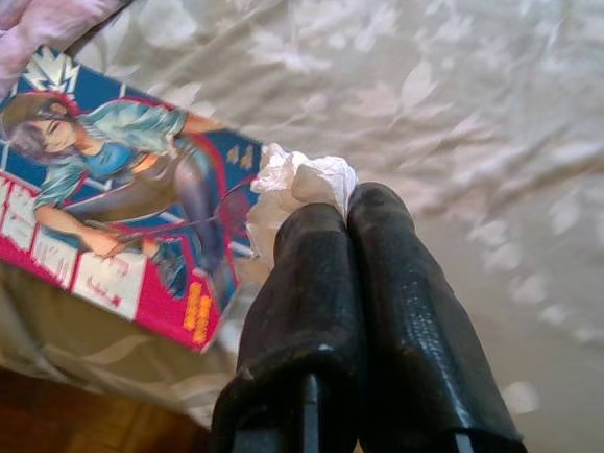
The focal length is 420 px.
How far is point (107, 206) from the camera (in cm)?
28.1
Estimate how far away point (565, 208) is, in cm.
32.2
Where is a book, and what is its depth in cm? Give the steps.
Location: (126, 195)
Endpoints: (73, 294), (160, 102)
Span in pixels = sqrt((160 - 73)^2 + (294 - 102)^2) = 211 px
True span ≈ 14.4 cm
Distance = focal length * true span / span in pixels = 420 * 14.4 / 211 = 28.7 cm
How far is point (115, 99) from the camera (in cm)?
29.8
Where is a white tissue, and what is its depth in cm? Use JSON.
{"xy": [290, 182], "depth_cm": 10.1}
